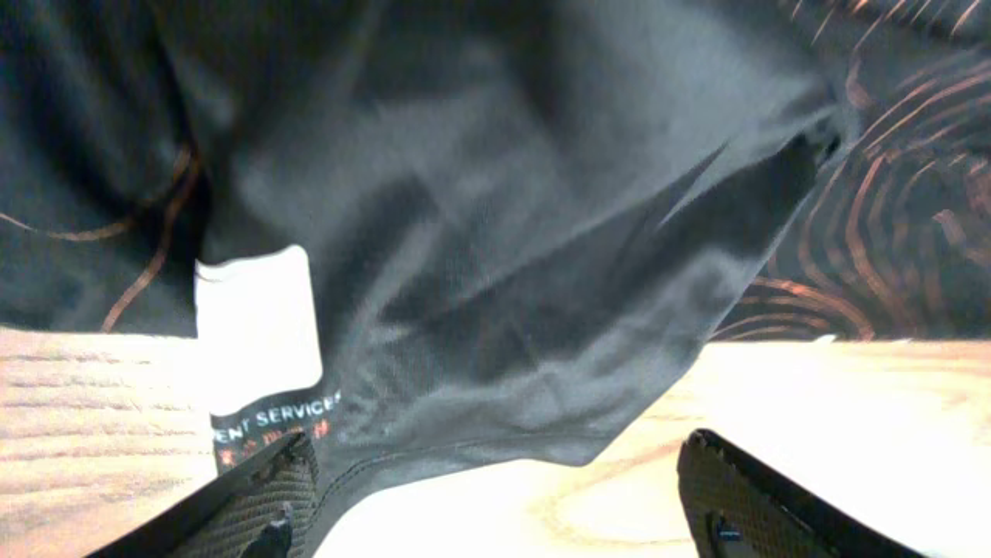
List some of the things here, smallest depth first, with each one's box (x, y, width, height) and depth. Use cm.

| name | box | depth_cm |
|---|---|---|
| black t-shirt | [0, 0, 991, 552] | 15.0 |
| black patterned cloth | [714, 0, 277, 341] | 22.1 |

